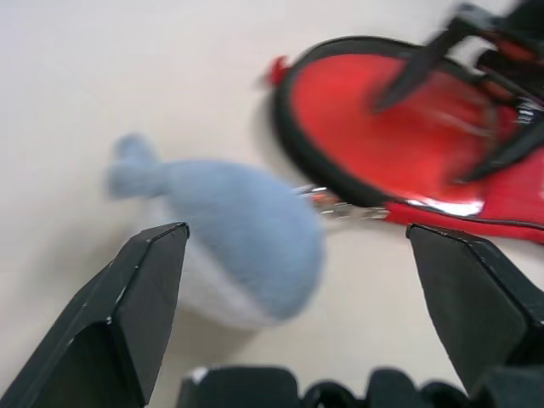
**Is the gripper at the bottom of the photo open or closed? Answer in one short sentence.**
The gripper is open.

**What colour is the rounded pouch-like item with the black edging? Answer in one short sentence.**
It is red.

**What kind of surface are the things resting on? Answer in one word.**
Tabletop

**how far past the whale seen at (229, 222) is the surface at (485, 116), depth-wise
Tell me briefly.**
Estimated 0.134 m.

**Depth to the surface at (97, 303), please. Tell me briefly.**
Around 0.061 m.

